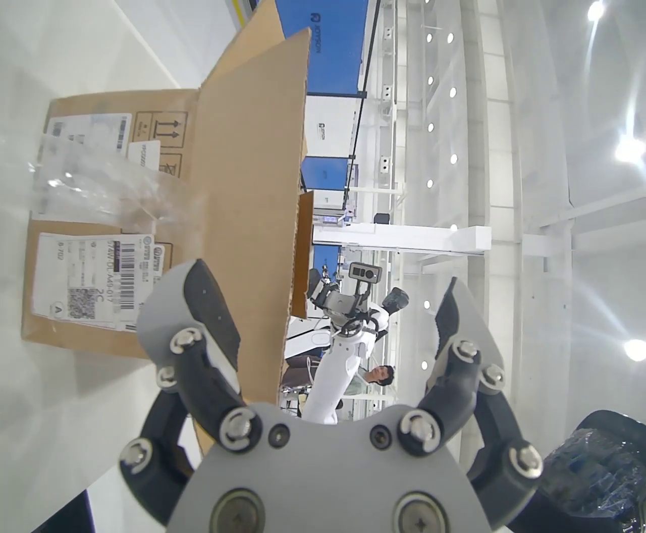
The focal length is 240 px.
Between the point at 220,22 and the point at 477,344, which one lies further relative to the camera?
the point at 220,22

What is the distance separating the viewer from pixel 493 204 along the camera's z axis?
4801 millimetres

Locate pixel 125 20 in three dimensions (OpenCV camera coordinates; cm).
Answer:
(-26.2, -31.3, 27.0)

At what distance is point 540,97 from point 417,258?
4234 millimetres

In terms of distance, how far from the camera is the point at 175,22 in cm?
116.7

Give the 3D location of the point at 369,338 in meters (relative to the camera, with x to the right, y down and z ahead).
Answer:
(0.090, 0.164, 0.548)

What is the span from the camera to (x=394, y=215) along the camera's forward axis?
265.42 inches

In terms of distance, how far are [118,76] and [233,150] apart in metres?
0.271

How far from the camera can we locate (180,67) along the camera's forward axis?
1.274 meters

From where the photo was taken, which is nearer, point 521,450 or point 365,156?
point 521,450

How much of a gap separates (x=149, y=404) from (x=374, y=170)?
713.1 cm

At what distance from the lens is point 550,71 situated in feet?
12.448

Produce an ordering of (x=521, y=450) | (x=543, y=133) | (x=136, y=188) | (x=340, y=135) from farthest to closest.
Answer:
(x=543, y=133) > (x=340, y=135) > (x=136, y=188) > (x=521, y=450)

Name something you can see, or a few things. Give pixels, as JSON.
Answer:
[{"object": "clear plastic bag", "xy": [101, 186]}]

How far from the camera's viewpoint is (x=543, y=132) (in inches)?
164.07

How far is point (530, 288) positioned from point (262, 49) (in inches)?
241.50

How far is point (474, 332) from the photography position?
0.287 feet

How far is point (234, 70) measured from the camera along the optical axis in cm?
17.5
